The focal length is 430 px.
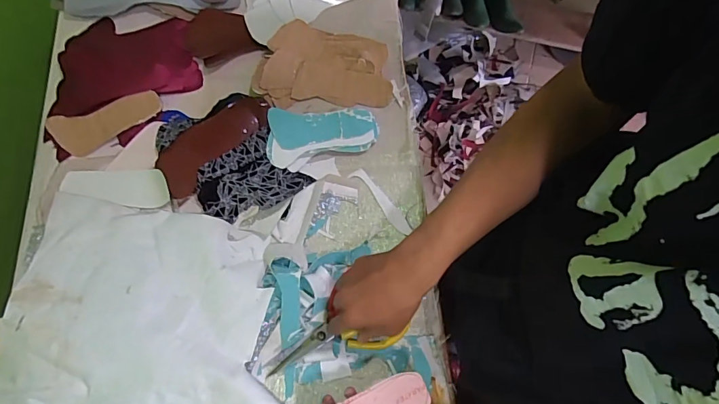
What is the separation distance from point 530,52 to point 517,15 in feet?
0.888

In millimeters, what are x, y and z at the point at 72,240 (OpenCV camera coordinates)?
(-410, 56, 608)

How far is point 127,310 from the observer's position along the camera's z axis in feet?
1.863

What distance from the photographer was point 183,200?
63.6 centimetres

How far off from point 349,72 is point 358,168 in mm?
170

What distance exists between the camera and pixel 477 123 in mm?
1561

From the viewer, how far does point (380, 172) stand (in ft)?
2.267

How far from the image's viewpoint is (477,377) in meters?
0.504

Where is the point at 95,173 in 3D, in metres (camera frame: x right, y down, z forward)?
(-0.387, -0.041, 0.625)

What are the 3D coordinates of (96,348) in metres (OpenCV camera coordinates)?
(-0.336, 0.188, 0.545)

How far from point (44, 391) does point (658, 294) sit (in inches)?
26.07

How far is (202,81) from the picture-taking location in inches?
28.65

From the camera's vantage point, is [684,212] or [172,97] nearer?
[684,212]

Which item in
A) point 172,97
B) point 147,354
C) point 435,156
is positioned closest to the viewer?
point 147,354

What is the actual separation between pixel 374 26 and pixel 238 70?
0.264 m

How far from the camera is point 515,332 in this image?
42.4cm

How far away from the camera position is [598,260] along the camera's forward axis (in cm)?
29.1

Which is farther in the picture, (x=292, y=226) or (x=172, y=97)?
(x=172, y=97)

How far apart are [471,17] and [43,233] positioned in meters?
1.331

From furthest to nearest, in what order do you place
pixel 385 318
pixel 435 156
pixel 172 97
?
pixel 435 156 → pixel 172 97 → pixel 385 318

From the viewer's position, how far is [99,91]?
26.47 inches

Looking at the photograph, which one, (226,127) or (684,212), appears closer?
(684,212)

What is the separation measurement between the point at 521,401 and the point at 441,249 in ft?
0.610
